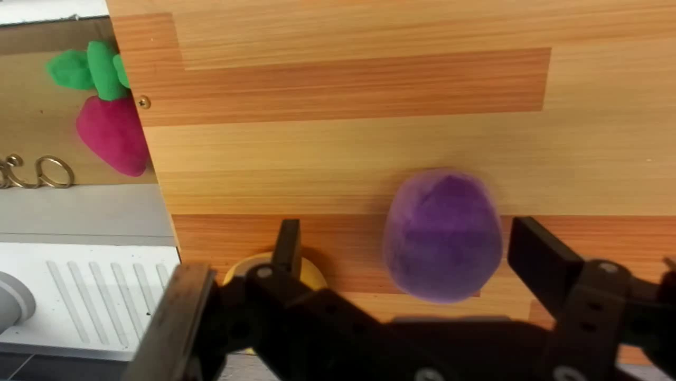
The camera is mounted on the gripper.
Camera distance of the spot at column 90, row 316? Give it in cm. Leave out the unit.
31.6

How far do you reckon the spot at column 481, row 217 is from the spot at column 90, row 316? Give it in cm. Leave out the unit.
31.4

which is nearer, the spot at column 481, row 217 or the spot at column 47, row 45
spot at column 481, row 217

